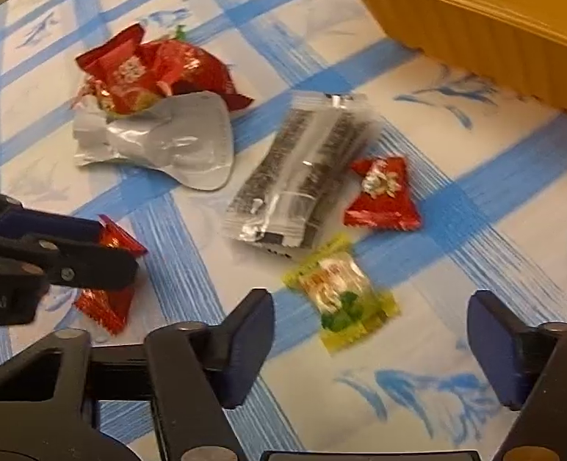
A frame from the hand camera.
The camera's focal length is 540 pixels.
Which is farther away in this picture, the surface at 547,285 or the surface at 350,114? The surface at 350,114
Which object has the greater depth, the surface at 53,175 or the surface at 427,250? The surface at 53,175
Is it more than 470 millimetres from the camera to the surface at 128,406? No
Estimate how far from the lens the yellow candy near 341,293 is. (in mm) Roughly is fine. 206 millimetres
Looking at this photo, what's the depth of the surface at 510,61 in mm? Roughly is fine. 228 millimetres
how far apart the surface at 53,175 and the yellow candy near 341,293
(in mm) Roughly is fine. 217 millimetres
